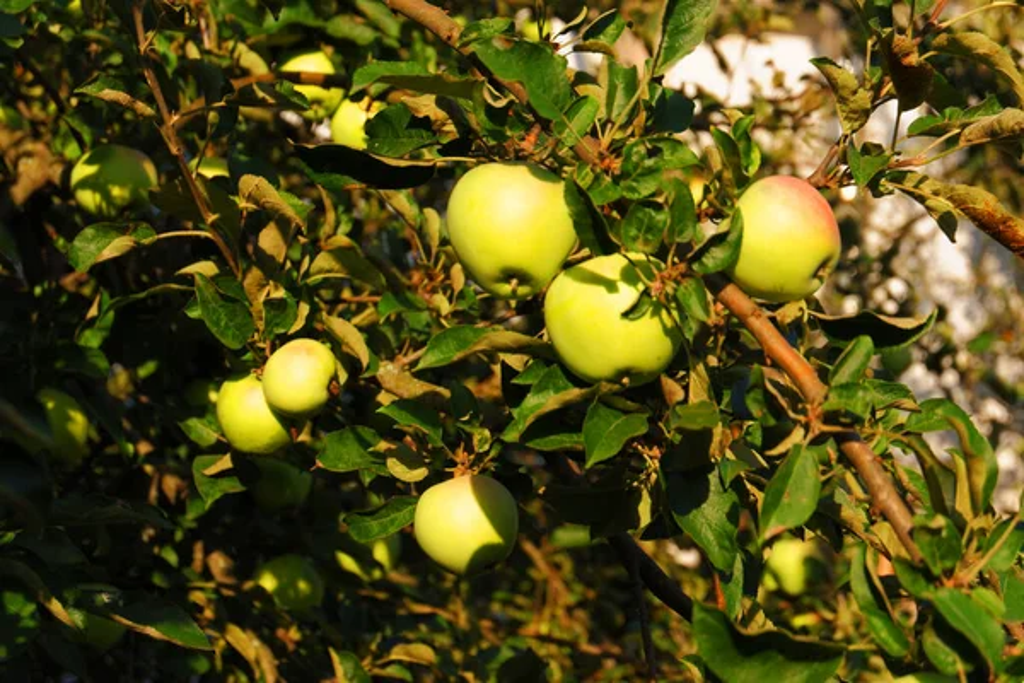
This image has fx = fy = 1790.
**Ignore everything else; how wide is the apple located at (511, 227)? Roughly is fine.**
That'd be about 7cm.

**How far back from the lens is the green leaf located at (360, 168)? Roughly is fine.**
Around 99cm.

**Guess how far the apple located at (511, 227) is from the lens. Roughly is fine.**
It's 90cm away.

